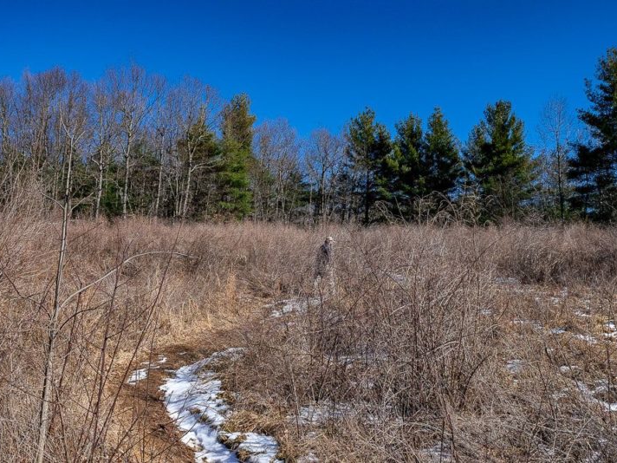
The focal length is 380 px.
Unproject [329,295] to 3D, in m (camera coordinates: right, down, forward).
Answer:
(0.24, 0.73, 4.35)

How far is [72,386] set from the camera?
8.96ft

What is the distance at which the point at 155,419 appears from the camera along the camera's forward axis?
3.40 meters

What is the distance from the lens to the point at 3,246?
11.7 feet

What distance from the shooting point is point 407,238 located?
4.17 m

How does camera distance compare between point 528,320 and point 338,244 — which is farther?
point 338,244

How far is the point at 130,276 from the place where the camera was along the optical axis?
771 centimetres

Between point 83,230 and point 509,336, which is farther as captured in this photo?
point 83,230

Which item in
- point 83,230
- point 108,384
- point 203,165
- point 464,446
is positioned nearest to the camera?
point 464,446

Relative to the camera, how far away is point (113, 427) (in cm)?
291

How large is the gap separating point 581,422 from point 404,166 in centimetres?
2294

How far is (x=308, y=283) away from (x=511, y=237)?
7.81 metres

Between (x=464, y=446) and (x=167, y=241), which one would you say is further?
(x=167, y=241)

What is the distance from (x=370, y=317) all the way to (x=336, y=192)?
29.3 meters

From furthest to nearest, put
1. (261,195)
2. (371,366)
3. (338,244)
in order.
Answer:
1. (261,195)
2. (338,244)
3. (371,366)

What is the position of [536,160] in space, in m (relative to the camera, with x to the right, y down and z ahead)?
(14.32, -4.43, 23.69)

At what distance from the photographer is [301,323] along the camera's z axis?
4.11 m

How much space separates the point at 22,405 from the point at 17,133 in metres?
20.3

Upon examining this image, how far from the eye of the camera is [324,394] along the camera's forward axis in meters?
3.38

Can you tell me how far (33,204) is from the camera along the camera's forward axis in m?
4.54

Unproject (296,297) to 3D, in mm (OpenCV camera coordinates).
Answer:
(-141, 796, 4531)

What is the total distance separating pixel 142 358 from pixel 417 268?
388cm

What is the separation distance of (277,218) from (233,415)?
25.8 m
